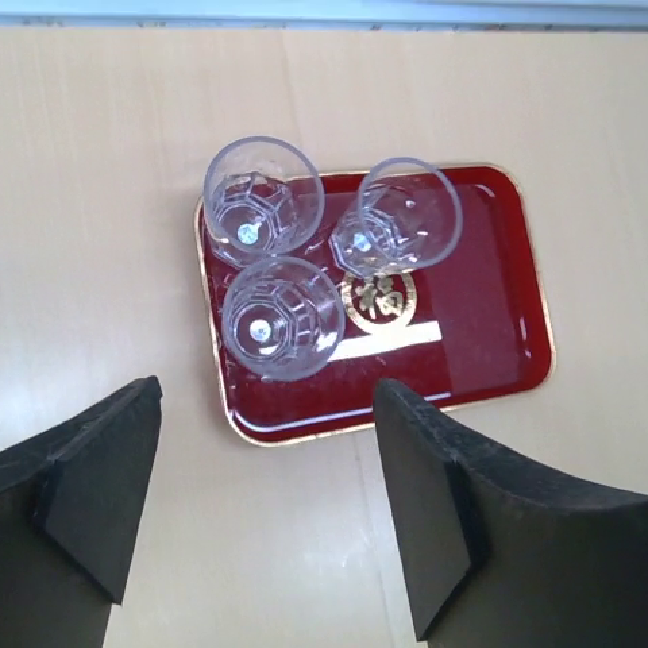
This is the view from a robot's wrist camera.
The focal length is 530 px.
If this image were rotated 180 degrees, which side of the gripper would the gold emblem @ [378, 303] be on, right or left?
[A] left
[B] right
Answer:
A
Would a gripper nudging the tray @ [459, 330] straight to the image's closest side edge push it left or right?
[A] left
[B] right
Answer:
B
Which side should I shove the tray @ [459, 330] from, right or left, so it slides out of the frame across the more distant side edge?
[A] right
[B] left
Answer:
A
